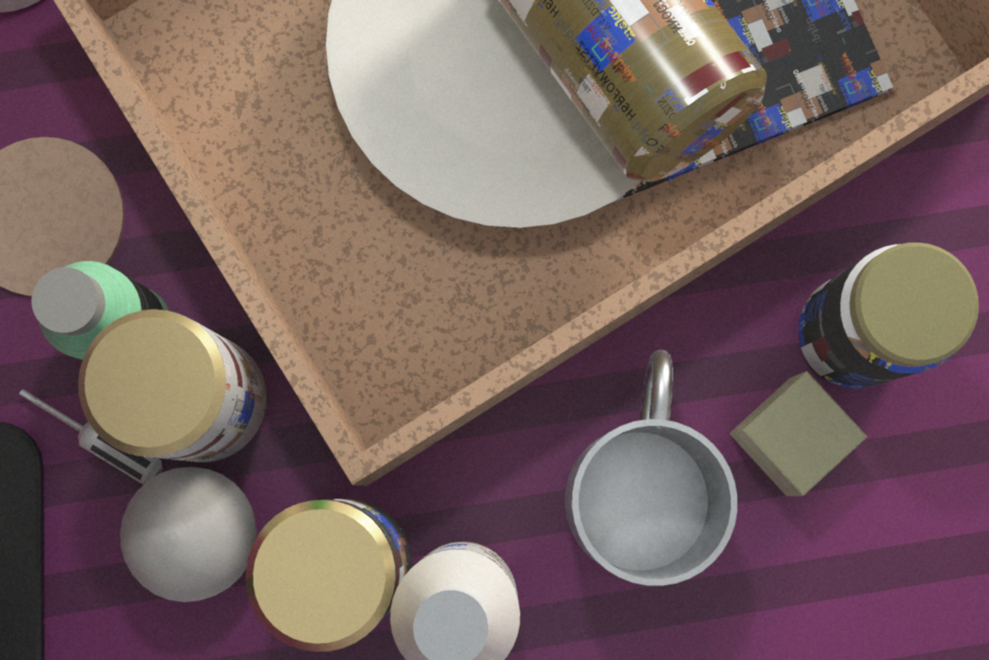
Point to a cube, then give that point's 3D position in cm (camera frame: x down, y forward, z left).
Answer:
[798,435], at (5.2, 71.5, -15.1)

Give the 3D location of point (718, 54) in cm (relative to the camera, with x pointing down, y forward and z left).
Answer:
(-12.8, 66.8, -10.4)

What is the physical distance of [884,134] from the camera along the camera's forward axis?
700mm

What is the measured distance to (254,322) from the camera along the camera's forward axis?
0.691m

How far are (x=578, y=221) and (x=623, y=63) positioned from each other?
0.391 ft

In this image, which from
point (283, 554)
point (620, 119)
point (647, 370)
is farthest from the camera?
point (647, 370)

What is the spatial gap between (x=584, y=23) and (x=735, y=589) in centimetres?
30.0

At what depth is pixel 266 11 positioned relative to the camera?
0.783 metres

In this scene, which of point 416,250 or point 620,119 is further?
point 416,250

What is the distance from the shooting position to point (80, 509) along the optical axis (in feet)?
2.480

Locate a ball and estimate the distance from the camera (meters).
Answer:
(188, 534), 0.689 meters

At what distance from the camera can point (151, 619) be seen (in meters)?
0.749

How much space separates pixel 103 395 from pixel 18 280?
15.8 cm

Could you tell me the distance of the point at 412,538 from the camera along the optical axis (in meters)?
0.753

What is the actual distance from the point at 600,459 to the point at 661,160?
163 millimetres

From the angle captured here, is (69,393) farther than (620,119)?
Yes

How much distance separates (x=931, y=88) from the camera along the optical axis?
2.546 ft

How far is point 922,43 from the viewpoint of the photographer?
0.779 meters

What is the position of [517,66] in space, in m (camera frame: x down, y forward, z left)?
(-0.140, 0.763, -0.012)
